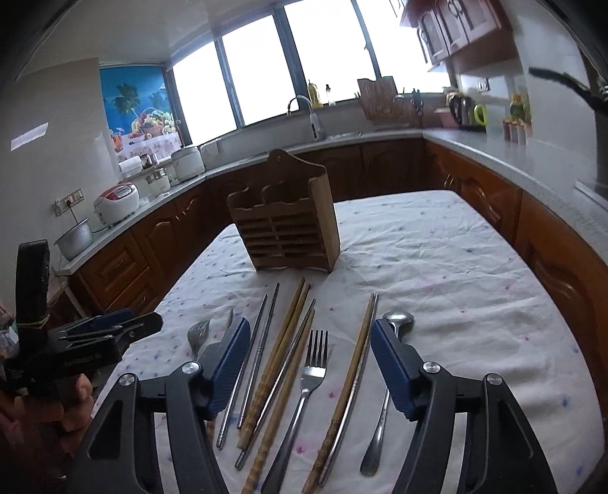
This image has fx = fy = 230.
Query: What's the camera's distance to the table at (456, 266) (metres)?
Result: 0.279
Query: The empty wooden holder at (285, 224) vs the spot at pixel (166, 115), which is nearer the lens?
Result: empty wooden holder at (285, 224)
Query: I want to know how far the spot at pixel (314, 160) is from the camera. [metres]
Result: 1.259
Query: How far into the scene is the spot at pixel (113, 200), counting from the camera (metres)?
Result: 0.919
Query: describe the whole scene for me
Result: Wooden and metal chopsticks, a fork and spoons lie on a table with a white patterned cloth, and a brown wooden holder stands behind them. Dark gripper jaws fill the bottom of the view, and another gripper held by a hand is at the left. Around the table are brown cabinets, a light countertop with appliances, and bright windows.
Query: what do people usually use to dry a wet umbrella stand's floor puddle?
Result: a mop or an old towel
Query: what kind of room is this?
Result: a kitchen
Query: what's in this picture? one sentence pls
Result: A gripper's view of a table with chopsticks, spoons and a fork laid out in front of a slatted wooden holder, with kitchen counters behind.
